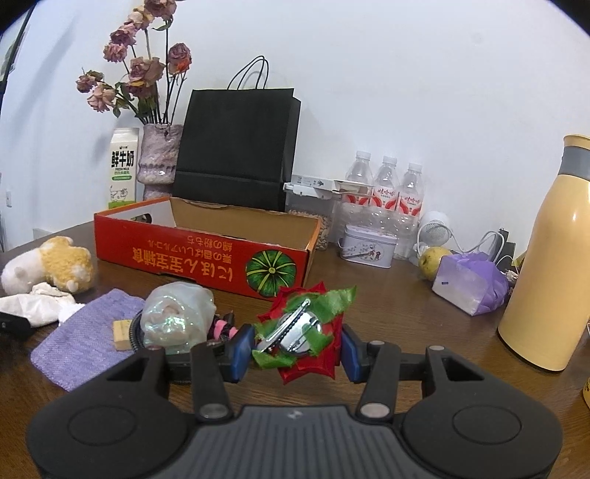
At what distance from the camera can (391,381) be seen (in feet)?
0.226

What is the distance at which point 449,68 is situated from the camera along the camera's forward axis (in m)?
0.472

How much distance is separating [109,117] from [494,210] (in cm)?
117.5

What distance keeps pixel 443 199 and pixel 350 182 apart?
285mm

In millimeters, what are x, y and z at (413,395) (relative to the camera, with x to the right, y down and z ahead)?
(98, 110, 196)

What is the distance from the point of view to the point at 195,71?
57.1 centimetres

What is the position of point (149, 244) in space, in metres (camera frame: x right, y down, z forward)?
(-0.192, -0.027, 0.320)

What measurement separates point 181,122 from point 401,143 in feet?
1.868

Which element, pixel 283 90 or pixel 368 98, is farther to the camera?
pixel 368 98

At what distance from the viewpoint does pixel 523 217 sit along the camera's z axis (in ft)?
1.797

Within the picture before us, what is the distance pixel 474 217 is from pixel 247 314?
23.94 inches

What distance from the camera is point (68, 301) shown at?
0.667ft

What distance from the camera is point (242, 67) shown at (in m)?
0.556

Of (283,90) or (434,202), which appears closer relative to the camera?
(283,90)

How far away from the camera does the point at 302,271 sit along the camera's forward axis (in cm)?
30.5

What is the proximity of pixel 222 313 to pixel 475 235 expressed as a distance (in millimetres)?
636

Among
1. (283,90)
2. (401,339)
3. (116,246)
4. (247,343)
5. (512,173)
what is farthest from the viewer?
(512,173)

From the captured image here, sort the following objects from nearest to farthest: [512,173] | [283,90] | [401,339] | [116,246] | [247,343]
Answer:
[247,343], [401,339], [116,246], [283,90], [512,173]

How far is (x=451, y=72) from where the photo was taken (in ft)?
1.554

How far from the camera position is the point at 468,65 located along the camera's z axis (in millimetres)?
455

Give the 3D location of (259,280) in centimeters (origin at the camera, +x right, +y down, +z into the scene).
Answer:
(-4.3, 1.8, 31.6)

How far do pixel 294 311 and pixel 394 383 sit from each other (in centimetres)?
7.6
